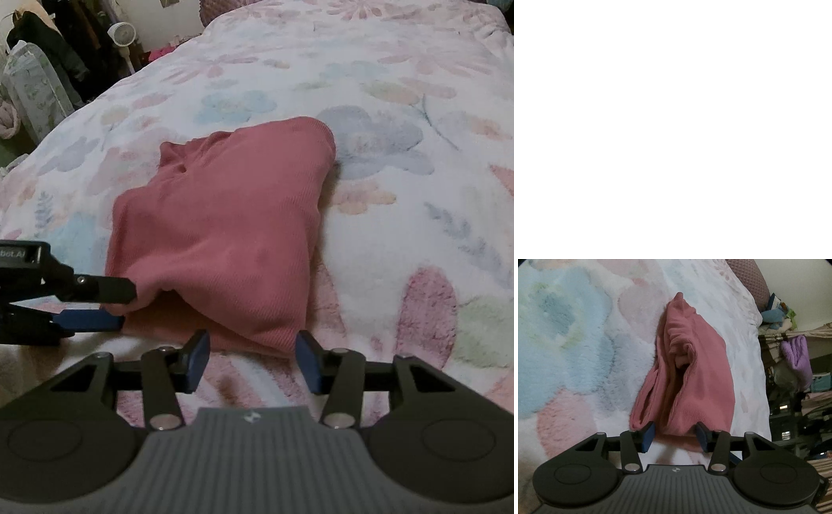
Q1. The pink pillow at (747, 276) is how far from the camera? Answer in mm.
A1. About 1193 mm.

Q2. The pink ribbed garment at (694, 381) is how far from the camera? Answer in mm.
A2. About 163 mm.

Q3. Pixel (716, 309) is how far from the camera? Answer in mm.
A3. About 499 mm.

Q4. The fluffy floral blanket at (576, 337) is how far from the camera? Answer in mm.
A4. About 112 mm.

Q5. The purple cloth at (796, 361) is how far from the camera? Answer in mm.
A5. About 1195 mm.

